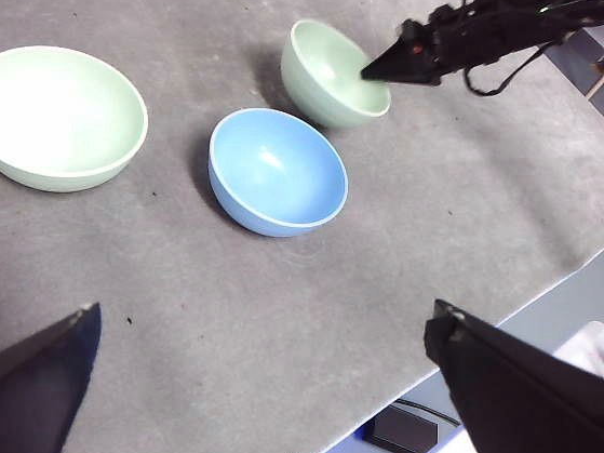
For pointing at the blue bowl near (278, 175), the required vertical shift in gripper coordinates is down.
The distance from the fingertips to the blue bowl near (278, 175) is 14.8 inches.
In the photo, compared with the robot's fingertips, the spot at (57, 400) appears lower.
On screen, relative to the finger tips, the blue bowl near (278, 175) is higher.
